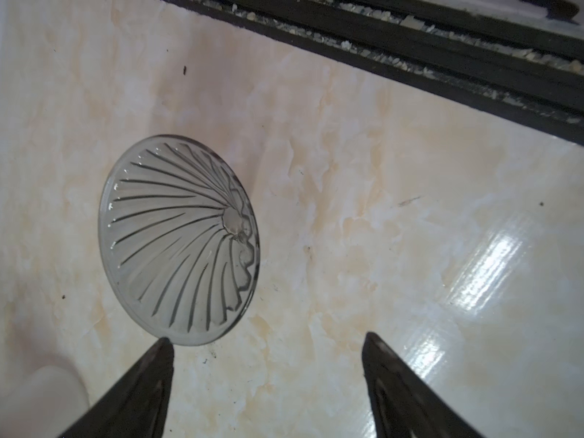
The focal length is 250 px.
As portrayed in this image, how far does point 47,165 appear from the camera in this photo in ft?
0.885

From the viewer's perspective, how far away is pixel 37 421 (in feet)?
0.837

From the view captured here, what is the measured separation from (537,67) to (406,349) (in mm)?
184

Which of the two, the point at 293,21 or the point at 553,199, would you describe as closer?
the point at 553,199

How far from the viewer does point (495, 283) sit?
170 millimetres

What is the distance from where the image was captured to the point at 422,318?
0.183 m

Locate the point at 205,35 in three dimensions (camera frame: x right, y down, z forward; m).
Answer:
(-0.075, -0.147, 0.197)

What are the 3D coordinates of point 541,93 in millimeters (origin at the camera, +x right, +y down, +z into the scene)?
(144, -69, 156)

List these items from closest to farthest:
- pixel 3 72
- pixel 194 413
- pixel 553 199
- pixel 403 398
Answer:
pixel 403 398 < pixel 553 199 < pixel 194 413 < pixel 3 72

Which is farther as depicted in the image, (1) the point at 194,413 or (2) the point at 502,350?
(1) the point at 194,413

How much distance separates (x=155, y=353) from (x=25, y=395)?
35.8cm

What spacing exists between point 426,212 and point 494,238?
39mm

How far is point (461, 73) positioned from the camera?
16.4cm

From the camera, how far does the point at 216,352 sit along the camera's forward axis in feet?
0.767

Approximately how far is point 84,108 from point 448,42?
1.110ft

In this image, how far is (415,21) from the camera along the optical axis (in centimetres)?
16.8

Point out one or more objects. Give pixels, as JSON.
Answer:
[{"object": "clear ribbed glass cone", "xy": [176, 234]}]

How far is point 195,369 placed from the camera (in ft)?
0.798
